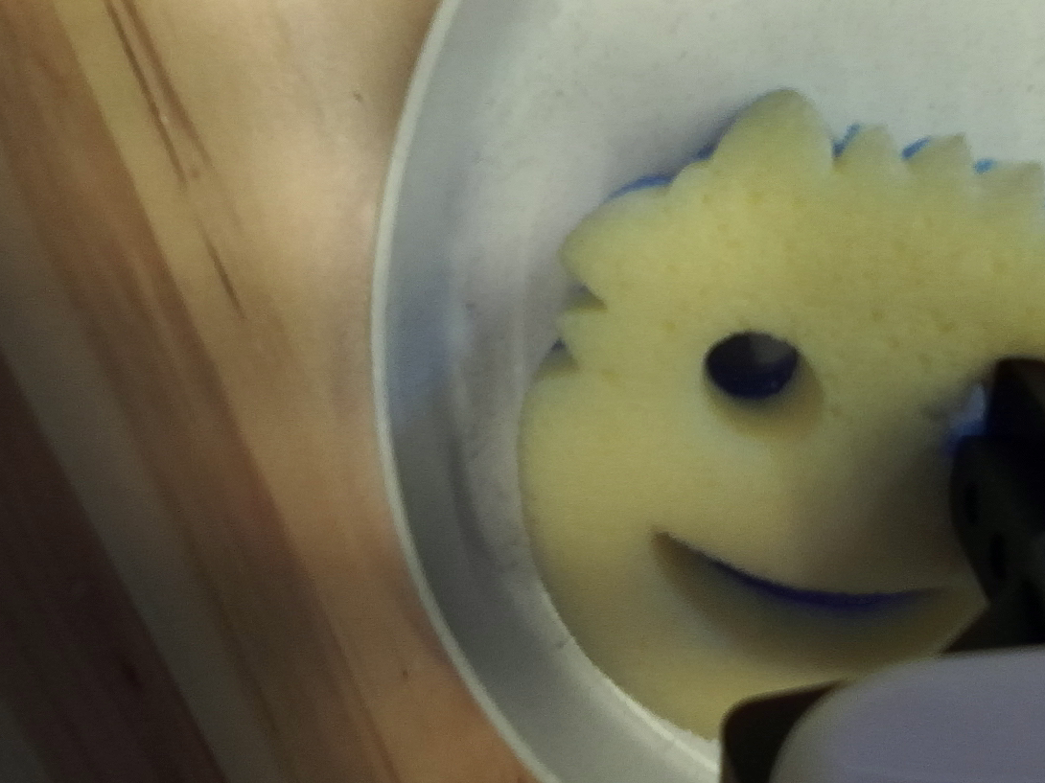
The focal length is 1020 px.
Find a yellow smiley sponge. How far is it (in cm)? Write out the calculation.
Pixel: (820, 277)
Edges: (613, 679), (953, 137)
Span in the image = √((953 − 613)² + (679 − 137)²) = 640 px
Physical span ≈ 9.9 cm
Distance from the camera = focal length × physical span / span in the image = 1020 × 9.9 / 640 = 15.8 cm
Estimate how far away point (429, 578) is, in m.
0.18
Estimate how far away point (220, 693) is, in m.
0.21
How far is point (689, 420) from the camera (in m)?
0.15
